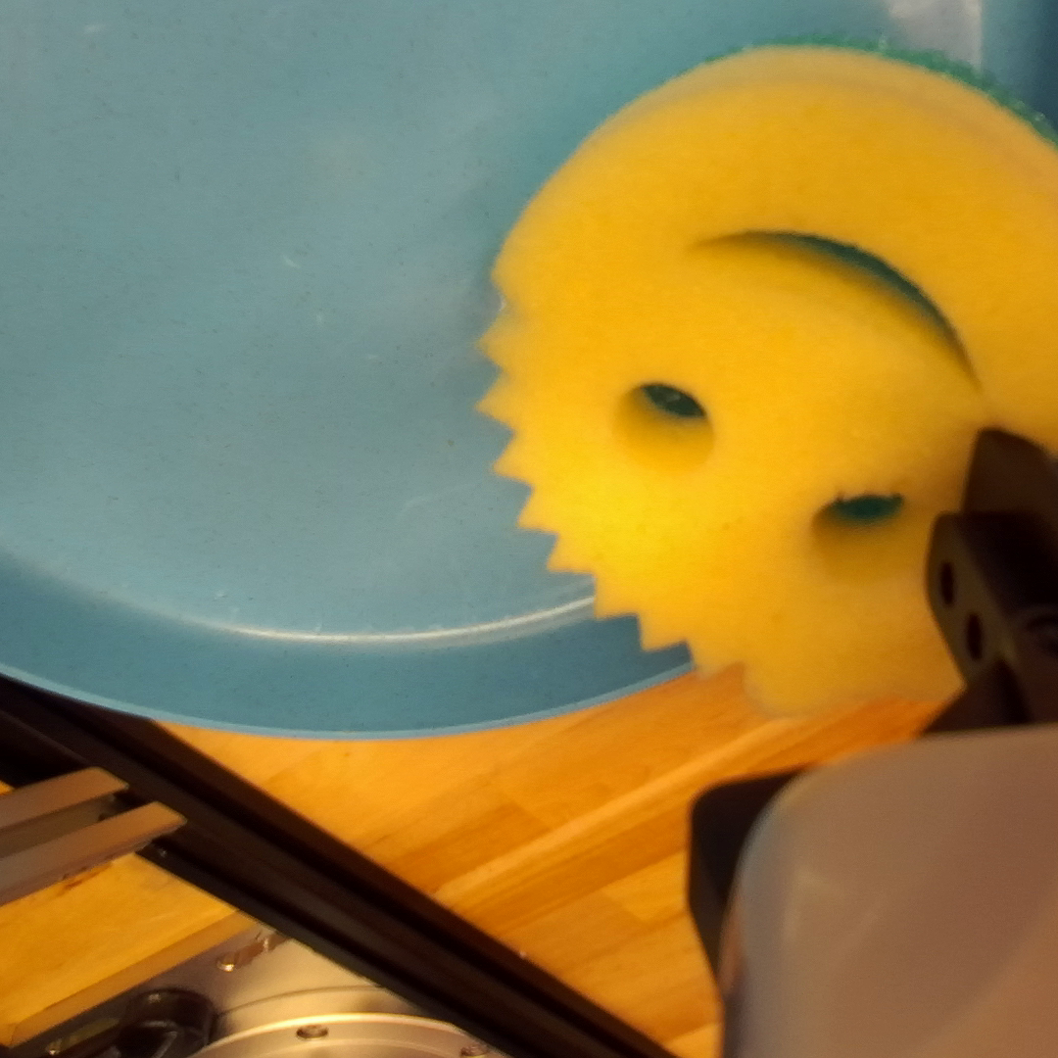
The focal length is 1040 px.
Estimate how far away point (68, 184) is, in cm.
17.4
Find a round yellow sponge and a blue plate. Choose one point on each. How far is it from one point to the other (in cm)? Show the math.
Round yellow sponge: at (862, 196), depth: about 13.1 cm
Blue plate: at (175, 354), depth: about 19.5 cm
Gap across the image: about 11.4 cm
Depth gap = 19.5 - 13.1 = 6.4 cm
Straight-line distance = sqrt(gap across the image^2 + depth gap^2) = sqrt(11.4^2 + 6.4^2) = 13.1 cm
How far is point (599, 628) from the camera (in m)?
0.236
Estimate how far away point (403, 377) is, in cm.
20.3
